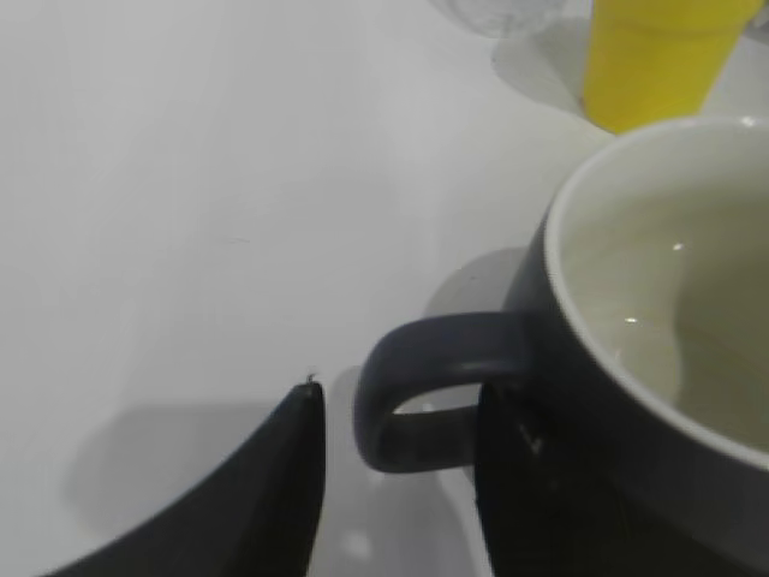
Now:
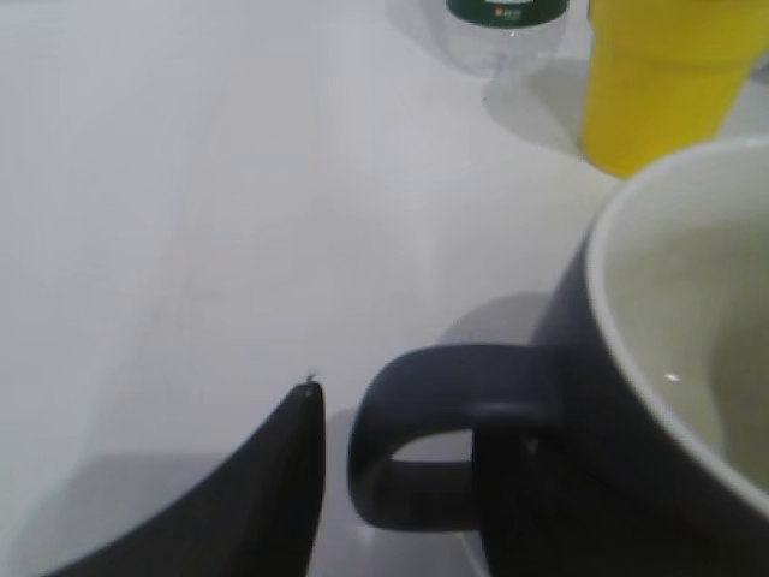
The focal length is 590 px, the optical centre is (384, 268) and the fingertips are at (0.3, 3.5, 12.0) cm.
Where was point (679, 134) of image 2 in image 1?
[670, 95]
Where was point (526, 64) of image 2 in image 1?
[534, 23]
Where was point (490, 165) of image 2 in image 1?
[496, 124]
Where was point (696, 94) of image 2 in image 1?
[685, 60]
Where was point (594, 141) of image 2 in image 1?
[593, 101]
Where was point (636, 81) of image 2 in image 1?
[630, 47]
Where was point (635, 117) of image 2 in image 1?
[629, 80]
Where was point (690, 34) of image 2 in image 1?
[677, 6]
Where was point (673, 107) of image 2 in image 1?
[664, 72]
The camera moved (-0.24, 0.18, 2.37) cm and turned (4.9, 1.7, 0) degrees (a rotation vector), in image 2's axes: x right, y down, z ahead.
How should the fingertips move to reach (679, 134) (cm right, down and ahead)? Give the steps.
Match in image 1: (670, 95)
Lens distortion: small
With the camera's turn undone = (670, 95) rotated by (-4.9, -1.7, 0) degrees = (643, 151)
Disparity in x = 643 - 679 = -36 px
Pixels from centre = 643 - 384 = 259 px
Depth = (focal length * move right - pixels from centre * move ahead) / disparity = (590 * (-0.24) - 259 * 2.37) / (-36) = (-141.6 - 613.83) / (-36) = -755.43 / (-36) = 21.0 cm
Right of the camera = (x - centre x) * depth / focal length = (679 - 384) * 21.0 / 590 = 10.5 cm
Down from the camera = (y - centre y) * depth / focal length = (134 - 268) * 21.0 / 590 = -4.8 cm
Offset = (right, down, depth) - fingertips = (10.5, -4.8, 21.0) - (0.3, 3.5, 12.0) = (10.2, -8.3, 9.0) cm
Between the fingers? no
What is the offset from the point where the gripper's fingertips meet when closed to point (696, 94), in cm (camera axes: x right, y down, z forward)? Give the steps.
Match in image 1: (685, 60)
Lens distortion: small
With the camera's turn undone = (685, 60) rotated by (-4.9, -1.7, 0) degrees = (656, 118)
Disparity in x = 656 - 696 = -40 px
Pixels from centre = 656 - 384 = 272 px
Depth = (focal length * move right - pixels from centre * move ahead) / disparity = (590 * (-0.24) - 272 * 2.37) / (-40) = (-141.6 - 644.64) / (-40) = -786.24 / (-40) = 19.7 cm
Right of the camera: about 10.3 cm
Down from the camera: about -5.7 cm
Offset = (right, down, depth) - fingertips = (10.3, -5.7, 19.7) - (0.3, 3.5, 12.0) = (10.0, -9.2, 7.7) cm
Between the fingers? no
